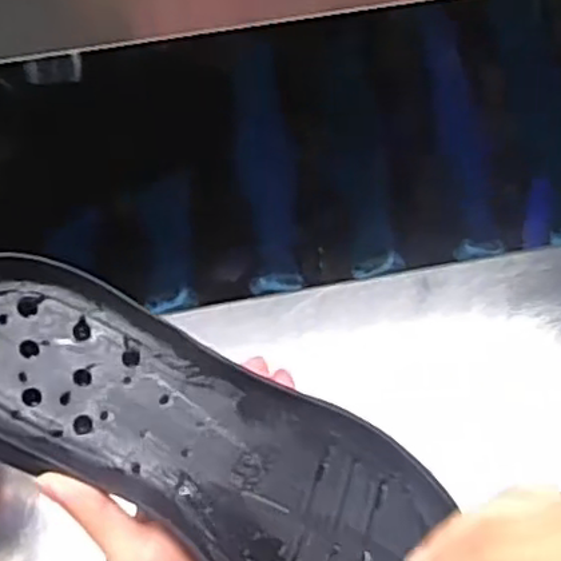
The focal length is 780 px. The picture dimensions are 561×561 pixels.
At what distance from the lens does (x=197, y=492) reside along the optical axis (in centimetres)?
36.3

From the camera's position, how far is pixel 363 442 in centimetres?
38.1

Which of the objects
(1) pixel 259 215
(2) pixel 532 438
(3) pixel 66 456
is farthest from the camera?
(1) pixel 259 215

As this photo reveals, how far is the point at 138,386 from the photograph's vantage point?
0.374 meters

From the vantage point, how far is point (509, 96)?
32.50 inches

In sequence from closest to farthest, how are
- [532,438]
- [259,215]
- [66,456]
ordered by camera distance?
[66,456], [532,438], [259,215]

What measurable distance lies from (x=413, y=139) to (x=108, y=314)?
20.81 inches

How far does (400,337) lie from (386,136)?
0.915 ft

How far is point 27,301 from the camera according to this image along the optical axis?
14.97 inches

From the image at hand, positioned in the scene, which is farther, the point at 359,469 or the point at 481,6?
the point at 481,6

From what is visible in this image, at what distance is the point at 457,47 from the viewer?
0.818m

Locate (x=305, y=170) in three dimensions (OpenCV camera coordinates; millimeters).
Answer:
(28, -110, 828)

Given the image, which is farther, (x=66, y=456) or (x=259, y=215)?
(x=259, y=215)

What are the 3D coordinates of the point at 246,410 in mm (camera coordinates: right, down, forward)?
(-16, 63, 376)

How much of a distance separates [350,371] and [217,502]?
286 mm

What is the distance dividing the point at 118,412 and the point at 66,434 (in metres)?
0.024

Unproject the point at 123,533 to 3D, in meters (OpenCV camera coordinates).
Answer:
(-0.068, 0.111, 0.344)

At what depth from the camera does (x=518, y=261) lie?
66.2 cm

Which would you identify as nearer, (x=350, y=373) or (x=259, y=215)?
(x=350, y=373)

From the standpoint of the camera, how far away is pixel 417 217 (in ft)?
2.724

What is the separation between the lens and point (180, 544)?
0.352 m

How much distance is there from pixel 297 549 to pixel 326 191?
0.513 metres

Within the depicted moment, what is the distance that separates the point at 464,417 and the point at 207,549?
33.4 cm
